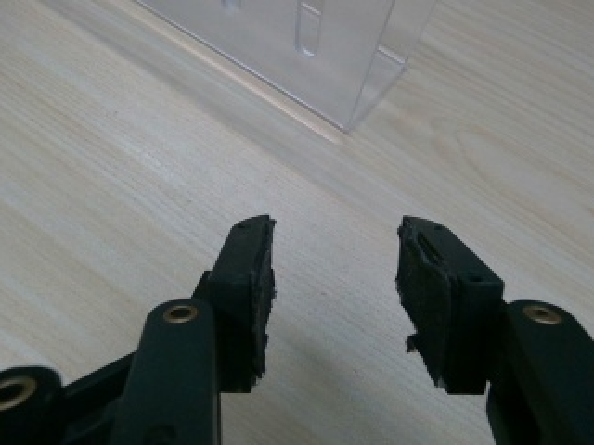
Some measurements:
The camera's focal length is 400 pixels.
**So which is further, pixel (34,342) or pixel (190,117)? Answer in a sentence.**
Pixel (190,117) is the farther one.

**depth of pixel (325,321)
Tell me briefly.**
Maybe 145mm.

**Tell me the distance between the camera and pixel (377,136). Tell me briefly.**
Maybe 190mm.

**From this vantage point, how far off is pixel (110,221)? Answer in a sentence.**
Its depth is about 150mm.

